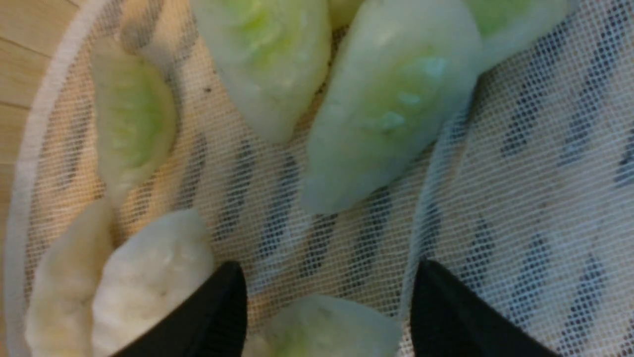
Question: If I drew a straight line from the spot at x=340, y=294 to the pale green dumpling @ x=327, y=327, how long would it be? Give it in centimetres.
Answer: ~1.2cm

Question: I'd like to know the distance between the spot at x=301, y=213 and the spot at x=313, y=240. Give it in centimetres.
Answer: ~0.8cm

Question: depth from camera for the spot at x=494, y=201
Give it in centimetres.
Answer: ~11.2cm

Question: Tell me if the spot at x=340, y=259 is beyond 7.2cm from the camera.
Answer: yes

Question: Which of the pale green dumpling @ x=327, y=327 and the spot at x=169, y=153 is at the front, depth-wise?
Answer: the pale green dumpling @ x=327, y=327

